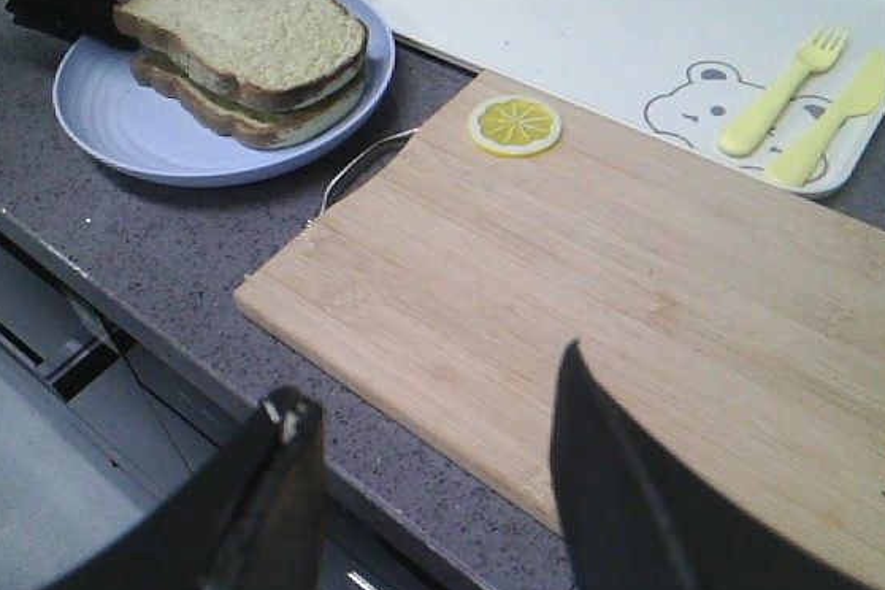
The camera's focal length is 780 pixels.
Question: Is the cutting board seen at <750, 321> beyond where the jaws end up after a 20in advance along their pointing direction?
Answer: nope

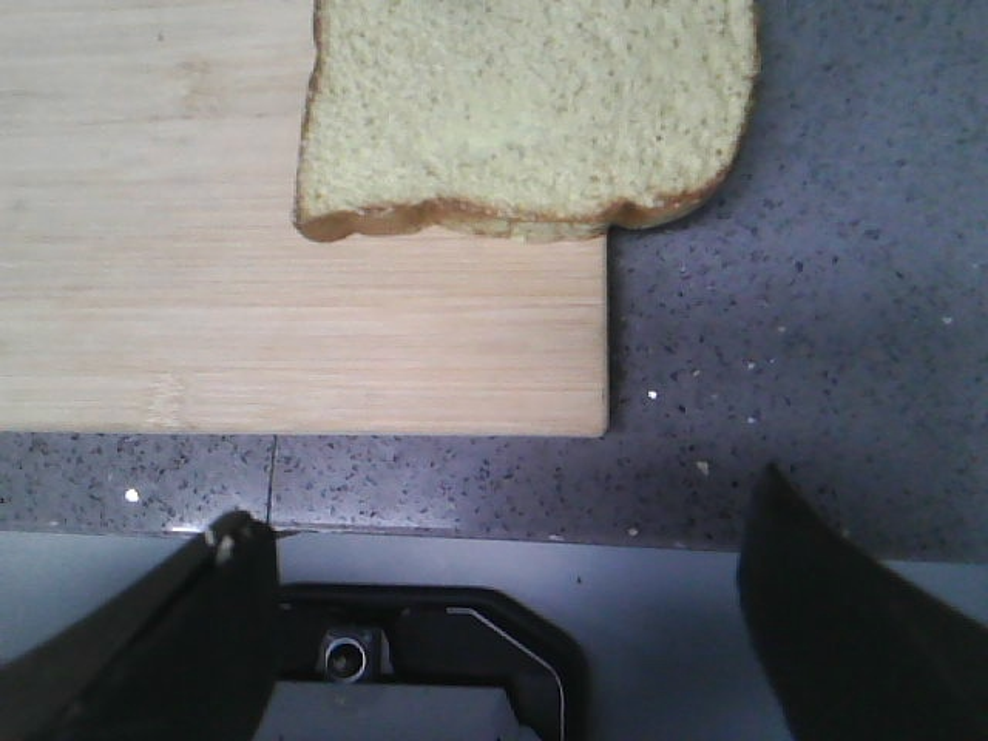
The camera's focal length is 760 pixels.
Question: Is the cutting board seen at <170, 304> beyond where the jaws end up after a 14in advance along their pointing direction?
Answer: nope

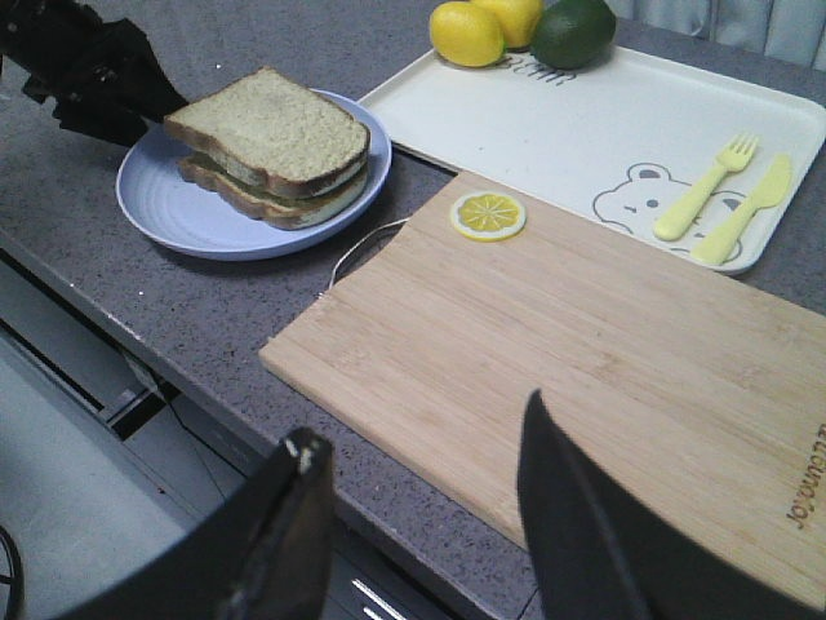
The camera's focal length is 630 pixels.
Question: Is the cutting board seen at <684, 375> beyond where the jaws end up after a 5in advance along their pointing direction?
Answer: yep

